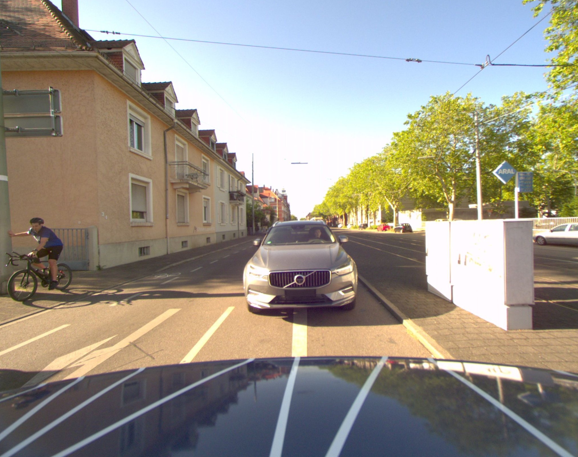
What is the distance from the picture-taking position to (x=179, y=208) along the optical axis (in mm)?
16294

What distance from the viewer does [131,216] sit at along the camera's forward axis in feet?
37.6

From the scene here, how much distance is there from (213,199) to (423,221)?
3431 centimetres

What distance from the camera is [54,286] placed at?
662 centimetres

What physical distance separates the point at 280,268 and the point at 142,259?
34.1ft

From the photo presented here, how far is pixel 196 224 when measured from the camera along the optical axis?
18.3 m

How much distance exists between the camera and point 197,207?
60.6ft

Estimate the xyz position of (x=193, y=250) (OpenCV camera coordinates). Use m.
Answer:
(-6.12, 1.45, 16.96)

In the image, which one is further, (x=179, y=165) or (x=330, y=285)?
(x=179, y=165)

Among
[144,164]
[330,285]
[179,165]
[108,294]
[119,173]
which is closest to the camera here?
[330,285]

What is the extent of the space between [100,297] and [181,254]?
817 cm

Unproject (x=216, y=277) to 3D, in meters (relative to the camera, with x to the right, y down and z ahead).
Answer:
(-2.43, 1.65, 8.81)

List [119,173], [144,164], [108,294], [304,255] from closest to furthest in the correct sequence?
[304,255]
[108,294]
[119,173]
[144,164]

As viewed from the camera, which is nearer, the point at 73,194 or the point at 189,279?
the point at 189,279

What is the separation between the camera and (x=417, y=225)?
139ft

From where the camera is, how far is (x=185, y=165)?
16.9m

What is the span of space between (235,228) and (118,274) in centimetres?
1984

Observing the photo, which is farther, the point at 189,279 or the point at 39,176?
the point at 39,176

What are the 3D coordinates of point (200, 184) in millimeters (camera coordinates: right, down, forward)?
(-6408, -3156, 18986)

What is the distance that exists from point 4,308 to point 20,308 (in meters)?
0.40

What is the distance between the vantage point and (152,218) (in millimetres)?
12935

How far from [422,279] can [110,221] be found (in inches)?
435

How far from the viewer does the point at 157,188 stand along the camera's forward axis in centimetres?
1343
